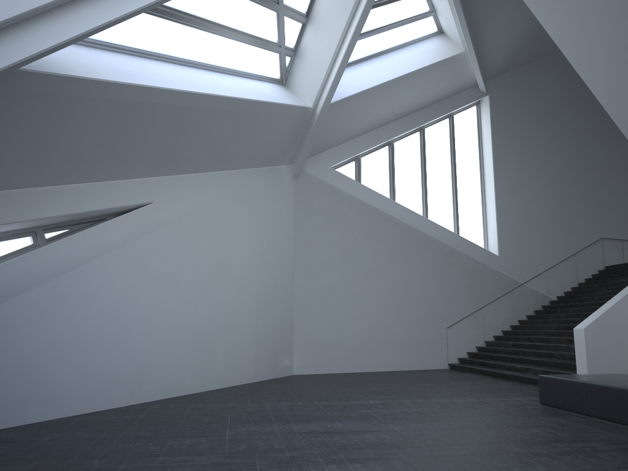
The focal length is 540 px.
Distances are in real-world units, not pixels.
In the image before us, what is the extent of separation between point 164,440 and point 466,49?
15.0 metres

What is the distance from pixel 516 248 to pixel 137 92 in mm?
14677

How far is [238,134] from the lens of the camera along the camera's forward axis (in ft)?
39.5

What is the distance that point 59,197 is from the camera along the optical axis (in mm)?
8533

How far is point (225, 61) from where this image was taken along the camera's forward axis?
11.8 m

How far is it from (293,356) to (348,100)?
7.28 metres

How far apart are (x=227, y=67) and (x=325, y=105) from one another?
3026 mm

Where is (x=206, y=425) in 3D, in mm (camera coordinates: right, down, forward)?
(-1450, 2557, 7327)

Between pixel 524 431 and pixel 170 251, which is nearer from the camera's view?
pixel 524 431

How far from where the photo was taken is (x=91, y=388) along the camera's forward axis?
8.50m

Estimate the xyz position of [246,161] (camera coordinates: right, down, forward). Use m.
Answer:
(-1.66, -1.81, 13.33)

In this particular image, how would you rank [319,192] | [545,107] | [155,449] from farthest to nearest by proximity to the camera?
[545,107]
[319,192]
[155,449]

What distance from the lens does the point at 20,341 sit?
24.4ft

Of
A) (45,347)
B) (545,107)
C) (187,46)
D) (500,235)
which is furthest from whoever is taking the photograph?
(545,107)

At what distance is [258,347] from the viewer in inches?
526

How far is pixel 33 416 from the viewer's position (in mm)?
7536

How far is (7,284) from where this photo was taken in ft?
24.1

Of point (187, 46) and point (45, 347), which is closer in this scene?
point (45, 347)

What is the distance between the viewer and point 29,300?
300 inches

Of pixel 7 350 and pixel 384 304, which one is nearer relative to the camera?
pixel 7 350

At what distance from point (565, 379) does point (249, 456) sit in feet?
15.5

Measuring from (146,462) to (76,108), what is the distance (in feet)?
16.5

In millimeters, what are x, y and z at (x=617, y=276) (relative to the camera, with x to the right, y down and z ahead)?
(10328, 1386, 18484)
